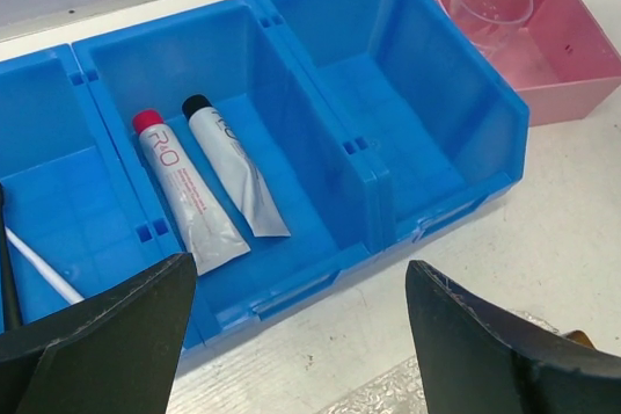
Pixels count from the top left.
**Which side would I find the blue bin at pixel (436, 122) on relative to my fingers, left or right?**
right

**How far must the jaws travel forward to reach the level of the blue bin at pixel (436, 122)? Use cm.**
28.4

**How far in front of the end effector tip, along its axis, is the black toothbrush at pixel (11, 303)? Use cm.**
7.9

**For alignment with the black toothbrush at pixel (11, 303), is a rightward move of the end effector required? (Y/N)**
N.

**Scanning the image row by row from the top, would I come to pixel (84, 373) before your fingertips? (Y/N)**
N.

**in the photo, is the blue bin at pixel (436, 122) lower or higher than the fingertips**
Higher.

